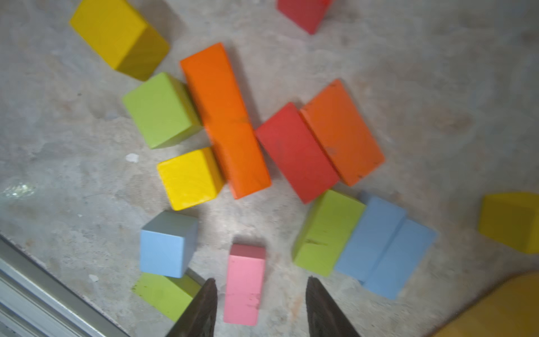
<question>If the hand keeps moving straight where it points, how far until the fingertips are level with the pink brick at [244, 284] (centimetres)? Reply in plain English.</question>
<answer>Ignoring sideways offset, the pink brick at [244, 284] is ahead of the fingertips along the gripper's pointing direction by 3.6 centimetres.</answer>
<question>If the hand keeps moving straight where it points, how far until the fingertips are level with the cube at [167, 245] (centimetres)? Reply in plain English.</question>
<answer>Ignoring sideways offset, the cube at [167, 245] is ahead of the fingertips along the gripper's pointing direction by 3.1 centimetres.</answer>
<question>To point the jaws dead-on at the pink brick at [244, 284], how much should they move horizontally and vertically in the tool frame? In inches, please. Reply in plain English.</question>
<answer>To line the gripper up with the pink brick at [244, 284] in its own frame, it should move 0.6 inches to the left and 2.0 inches down.</answer>
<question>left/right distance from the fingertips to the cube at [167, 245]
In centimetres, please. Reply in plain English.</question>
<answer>Measured sideways from the fingers, the position of the cube at [167, 245] is 6.4 centimetres to the left.</answer>
